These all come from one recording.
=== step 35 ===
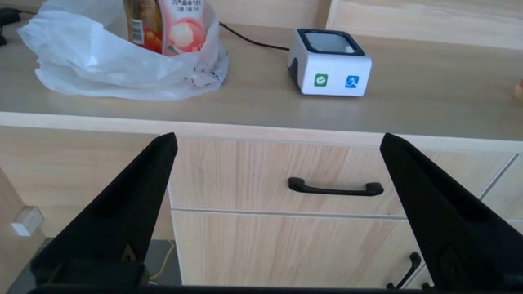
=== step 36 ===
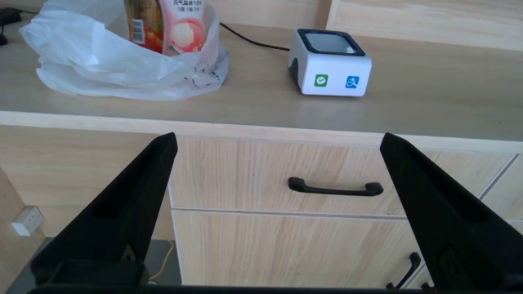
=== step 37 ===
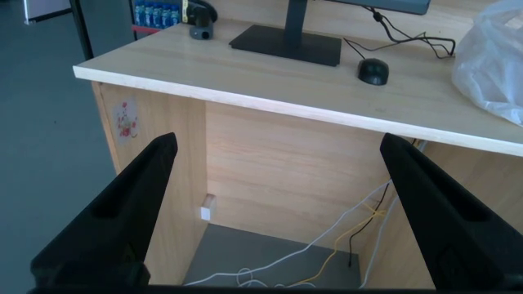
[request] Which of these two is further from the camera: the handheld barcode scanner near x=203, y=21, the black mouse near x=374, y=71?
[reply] The handheld barcode scanner.
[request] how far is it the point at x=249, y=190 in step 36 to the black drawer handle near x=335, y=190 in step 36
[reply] About 0.119 metres.
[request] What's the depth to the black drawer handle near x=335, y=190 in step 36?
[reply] About 0.359 metres.
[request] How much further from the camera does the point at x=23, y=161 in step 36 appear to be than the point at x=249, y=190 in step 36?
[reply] About 0.483 metres.
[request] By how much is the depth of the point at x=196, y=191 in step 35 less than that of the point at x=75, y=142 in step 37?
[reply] 1.213 metres.
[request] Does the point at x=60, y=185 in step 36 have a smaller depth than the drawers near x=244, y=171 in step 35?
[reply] No.
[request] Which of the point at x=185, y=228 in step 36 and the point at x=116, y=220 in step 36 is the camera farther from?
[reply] The point at x=185, y=228 in step 36.
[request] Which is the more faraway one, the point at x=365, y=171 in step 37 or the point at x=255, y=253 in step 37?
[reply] The point at x=255, y=253 in step 37.
